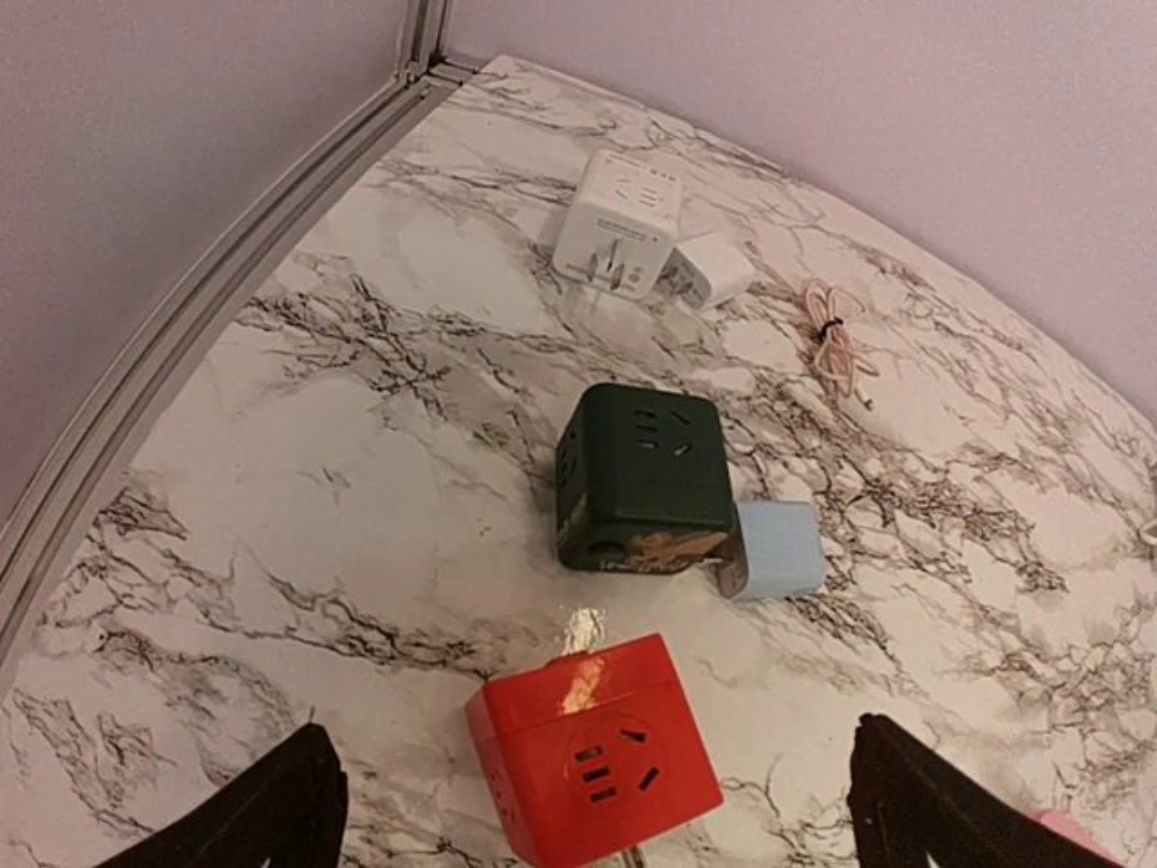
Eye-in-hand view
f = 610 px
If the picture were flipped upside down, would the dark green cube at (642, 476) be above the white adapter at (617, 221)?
Yes.
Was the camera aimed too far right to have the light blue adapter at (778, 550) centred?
No.
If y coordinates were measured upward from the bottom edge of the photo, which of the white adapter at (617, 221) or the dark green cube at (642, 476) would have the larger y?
The white adapter.
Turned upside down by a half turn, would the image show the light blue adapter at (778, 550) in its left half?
Yes.
